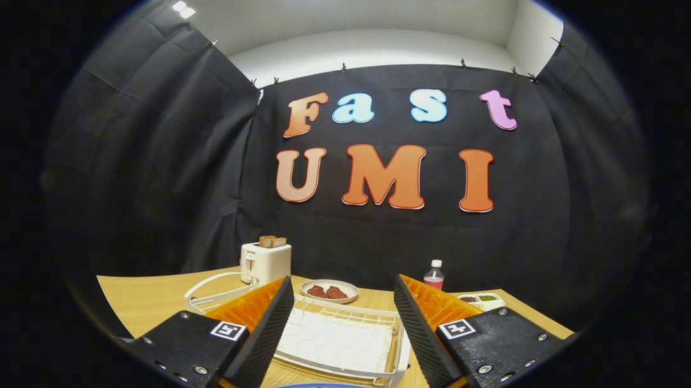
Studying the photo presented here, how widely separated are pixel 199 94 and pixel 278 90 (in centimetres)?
59.6

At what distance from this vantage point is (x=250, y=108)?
1104 mm

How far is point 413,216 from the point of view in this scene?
78.8 cm

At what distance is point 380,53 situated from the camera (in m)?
1.167

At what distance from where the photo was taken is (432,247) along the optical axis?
738 mm

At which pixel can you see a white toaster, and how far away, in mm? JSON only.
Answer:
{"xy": [265, 260], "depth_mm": 564}

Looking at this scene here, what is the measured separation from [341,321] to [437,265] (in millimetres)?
297

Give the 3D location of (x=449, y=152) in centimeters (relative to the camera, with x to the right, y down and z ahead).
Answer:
(44.0, -20.0, 79.9)

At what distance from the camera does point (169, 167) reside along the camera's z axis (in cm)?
65.7

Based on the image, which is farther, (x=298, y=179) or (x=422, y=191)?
(x=298, y=179)

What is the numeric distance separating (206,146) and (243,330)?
106.5 cm

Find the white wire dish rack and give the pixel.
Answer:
[342, 339]

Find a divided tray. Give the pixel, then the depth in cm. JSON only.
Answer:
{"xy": [481, 300], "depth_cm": 47.9}

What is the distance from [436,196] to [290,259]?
2.046 ft

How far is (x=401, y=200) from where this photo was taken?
816 millimetres

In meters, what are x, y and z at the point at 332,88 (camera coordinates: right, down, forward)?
(-0.072, -0.702, 1.069)

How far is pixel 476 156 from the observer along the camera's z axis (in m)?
0.758

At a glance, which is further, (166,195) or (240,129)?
(240,129)

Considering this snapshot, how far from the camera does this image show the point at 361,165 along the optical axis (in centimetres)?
90.1

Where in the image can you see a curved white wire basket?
(212, 290)

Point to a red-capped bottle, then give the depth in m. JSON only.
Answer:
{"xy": [434, 275], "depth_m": 0.484}

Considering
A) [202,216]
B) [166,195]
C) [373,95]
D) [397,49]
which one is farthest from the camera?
[397,49]
